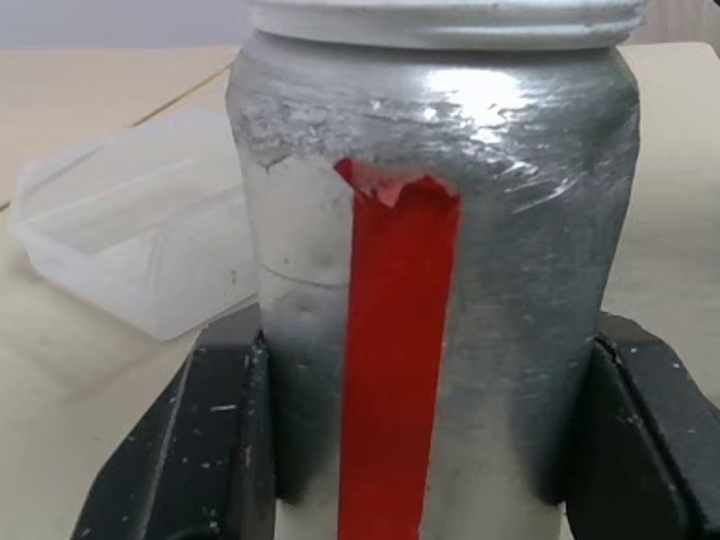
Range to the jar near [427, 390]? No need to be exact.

Roughly 7 cm

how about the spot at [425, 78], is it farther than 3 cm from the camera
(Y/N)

Y

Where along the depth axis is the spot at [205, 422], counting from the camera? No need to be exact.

Roughly 7 cm

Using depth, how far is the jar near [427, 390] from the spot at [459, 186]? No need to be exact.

Roughly 2 cm

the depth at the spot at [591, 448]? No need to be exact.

Roughly 8 cm

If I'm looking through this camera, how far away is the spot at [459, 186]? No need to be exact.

Roughly 6 cm

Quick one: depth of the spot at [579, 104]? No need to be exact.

Roughly 7 cm

